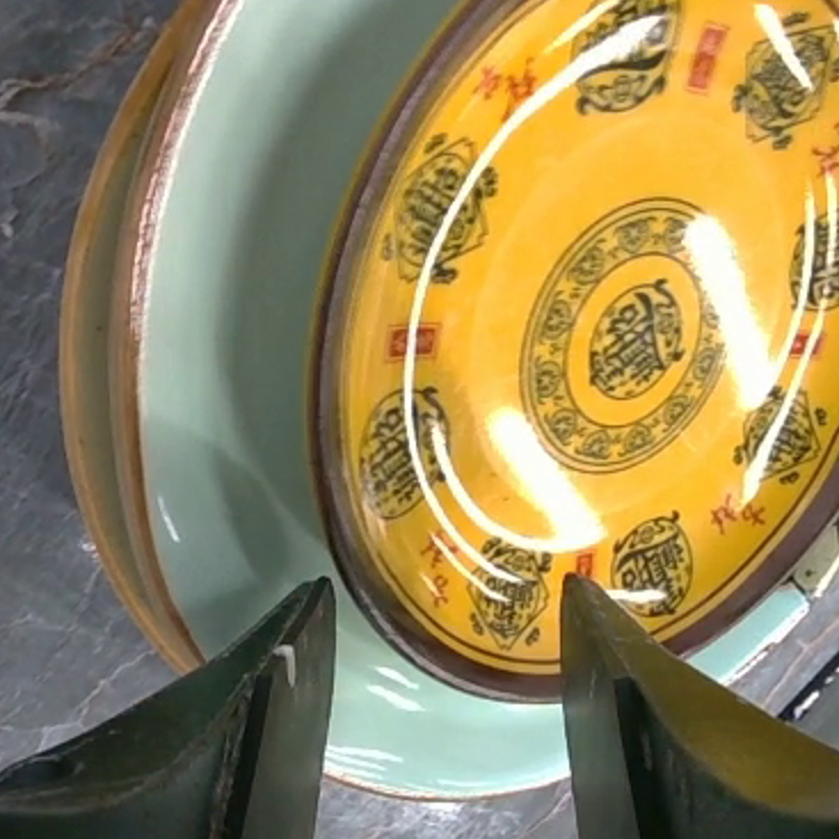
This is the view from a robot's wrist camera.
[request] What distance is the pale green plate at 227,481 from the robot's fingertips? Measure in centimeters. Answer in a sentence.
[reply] The gap between the jaw tips and the pale green plate at 227,481 is about 4.1 cm.
